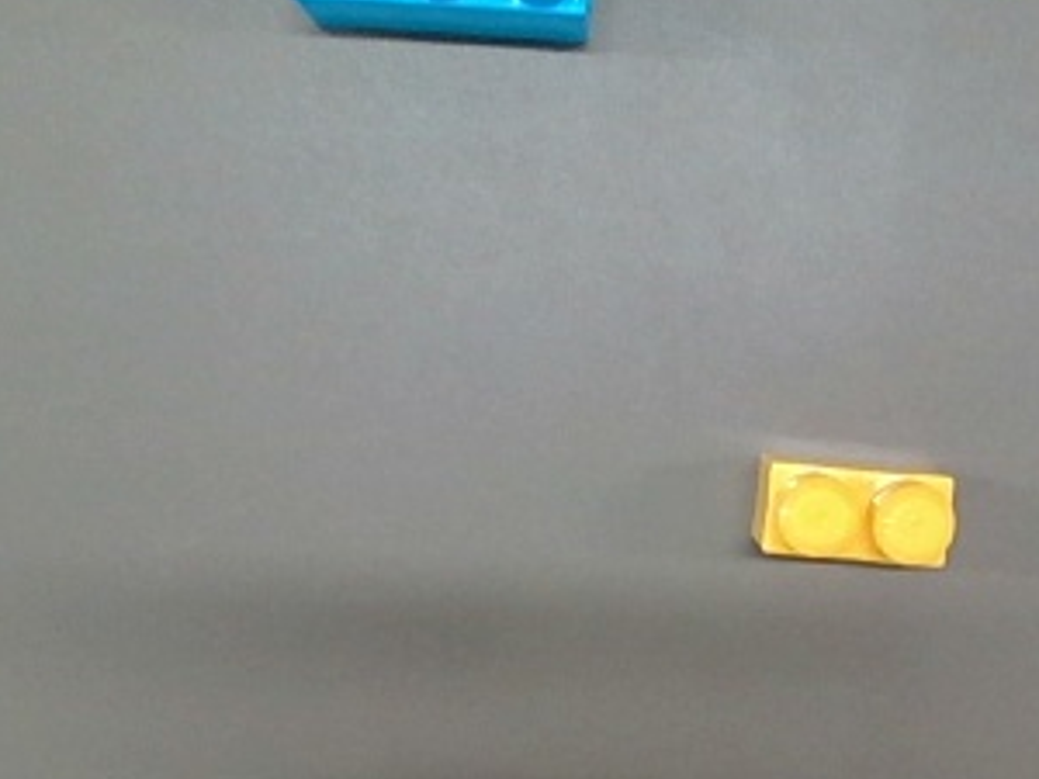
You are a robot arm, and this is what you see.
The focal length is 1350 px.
Operator: Where should a robot be, left or right of the yellow block at pixel <839, 514>, to push it away from the side edge of the picture it's nearest?
Robot: right
Operator: To move the yellow block at pixel <839, 514> farther from the frame's centre, would a right or left pan of the camera help?
Robot: left
